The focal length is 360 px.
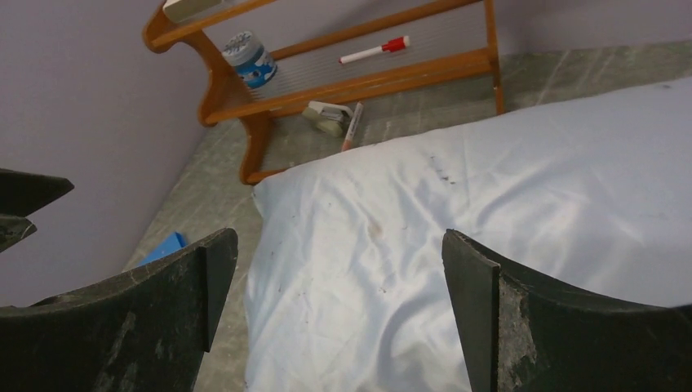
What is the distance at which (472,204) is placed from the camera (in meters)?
0.32

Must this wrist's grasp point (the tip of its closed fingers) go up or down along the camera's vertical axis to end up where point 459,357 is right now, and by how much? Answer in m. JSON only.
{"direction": "down", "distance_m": 0.116}

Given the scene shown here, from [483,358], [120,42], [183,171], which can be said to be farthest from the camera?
[183,171]

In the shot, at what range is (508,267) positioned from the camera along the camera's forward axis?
0.10m

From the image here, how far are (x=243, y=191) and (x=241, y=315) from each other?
25.9 centimetres

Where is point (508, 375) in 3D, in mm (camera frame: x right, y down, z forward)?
(38, 44, 86)

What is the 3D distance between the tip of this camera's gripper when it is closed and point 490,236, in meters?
0.20

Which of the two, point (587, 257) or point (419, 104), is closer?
point (587, 257)

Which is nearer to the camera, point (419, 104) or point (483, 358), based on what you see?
point (483, 358)

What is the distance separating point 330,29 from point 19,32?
53.5cm

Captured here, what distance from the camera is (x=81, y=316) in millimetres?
64

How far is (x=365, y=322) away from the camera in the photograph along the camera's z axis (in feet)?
1.08

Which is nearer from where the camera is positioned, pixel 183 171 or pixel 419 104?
pixel 419 104

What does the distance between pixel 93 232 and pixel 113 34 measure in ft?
1.34

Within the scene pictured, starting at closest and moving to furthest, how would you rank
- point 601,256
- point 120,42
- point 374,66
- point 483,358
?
1. point 483,358
2. point 601,256
3. point 374,66
4. point 120,42

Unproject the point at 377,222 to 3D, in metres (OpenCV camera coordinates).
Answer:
(0.025, 0.029, 0.358)

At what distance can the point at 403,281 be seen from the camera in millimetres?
322

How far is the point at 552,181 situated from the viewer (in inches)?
11.54

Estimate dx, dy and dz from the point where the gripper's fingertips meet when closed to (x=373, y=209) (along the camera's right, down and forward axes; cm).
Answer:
(2.7, -0.3, 21.8)

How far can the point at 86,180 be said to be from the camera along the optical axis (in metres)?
0.70

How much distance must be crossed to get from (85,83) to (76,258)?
1.134 ft

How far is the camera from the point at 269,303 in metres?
0.40

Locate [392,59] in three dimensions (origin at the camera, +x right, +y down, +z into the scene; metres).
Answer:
(0.057, -0.195, 0.510)

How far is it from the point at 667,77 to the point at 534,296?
1.991 feet

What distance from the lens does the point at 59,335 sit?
5.9 cm

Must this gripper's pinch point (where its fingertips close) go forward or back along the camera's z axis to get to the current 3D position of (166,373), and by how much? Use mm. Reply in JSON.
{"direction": "back", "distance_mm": 57}

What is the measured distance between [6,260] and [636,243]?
88.5 cm
